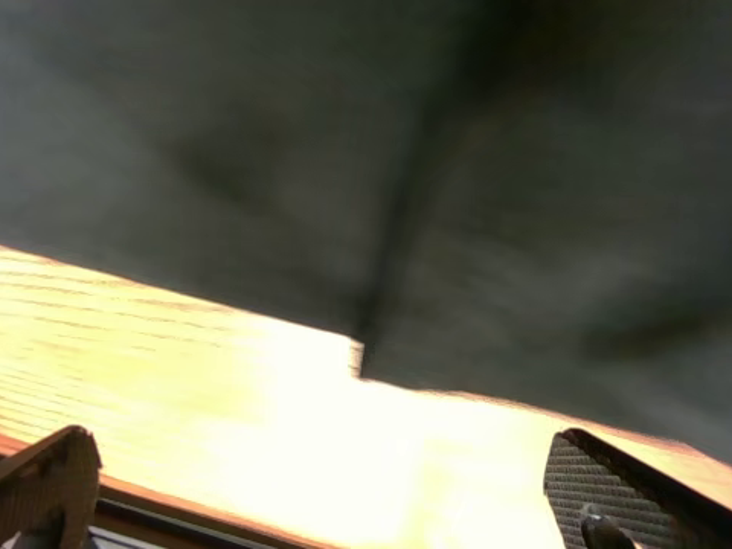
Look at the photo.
### Who's farther from the camera here, the spot at pixel 677,284 or the spot at pixel 160,298?
Comparing the spot at pixel 677,284 with the spot at pixel 160,298, the object at greater depth is the spot at pixel 160,298.

### Range to the spot at pixel 174,311?
The camera sees the spot at pixel 174,311 at a depth of 150 millimeters.

### What's the distance from my viewpoint to the spot at pixel 621,331?
The depth of the spot at pixel 621,331 is 123 millimeters.

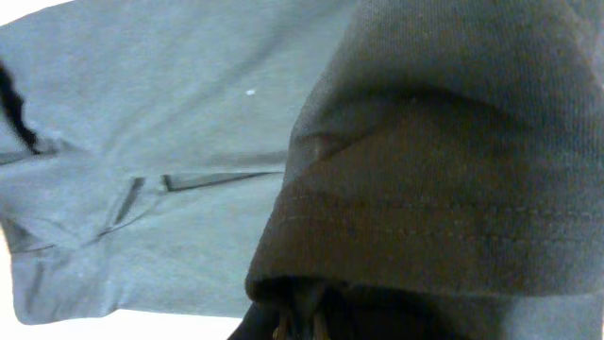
### Who's farther from the camera here, the spot at pixel 166,284 or the spot at pixel 99,89?
Comparing the spot at pixel 166,284 with the spot at pixel 99,89, the object at greater depth is the spot at pixel 166,284.

### Range to the spot at pixel 125,311?
The camera sees the spot at pixel 125,311 at a depth of 296 millimeters.

### What's the distance from my viewpoint to the spot at pixel 240,179?
The depth of the spot at pixel 240,179 is 202 millimeters.

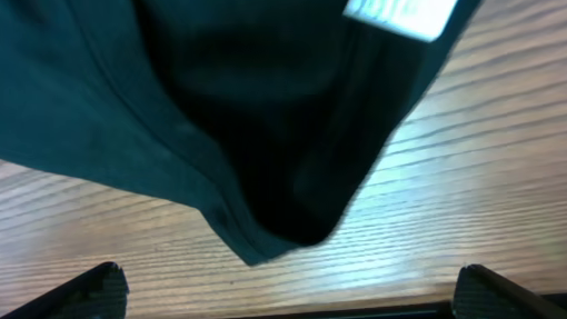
### Who's farther from the camera here, the spot at pixel 170,55 or the spot at pixel 35,222?
Comparing the spot at pixel 170,55 with the spot at pixel 35,222, the object at greater depth is the spot at pixel 35,222.

### Range to the spot at pixel 111,123?
The camera sees the spot at pixel 111,123 at a depth of 196 millimeters.

### What's the distance from my viewpoint to the spot at pixel 550,191?
The depth of the spot at pixel 550,191 is 199 millimeters.

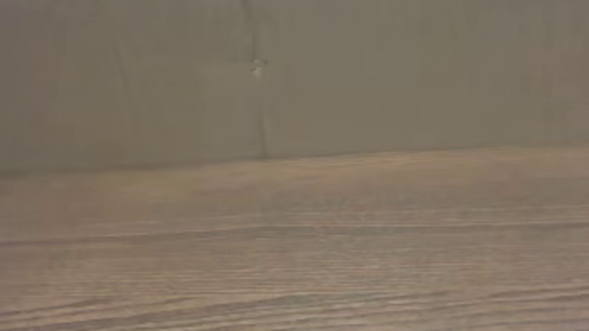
### Who's farther from the camera here, the spot at pixel 299,286 or the spot at pixel 167,92?
Comparing the spot at pixel 299,286 with the spot at pixel 167,92, the object at greater depth is the spot at pixel 167,92.

### Range to the spot at pixel 559,311?
The camera sees the spot at pixel 559,311 at a depth of 363 millimeters.

### What's the distance from my viewpoint to the spot at pixel 480,235?
The depth of the spot at pixel 480,235 is 457 millimeters.

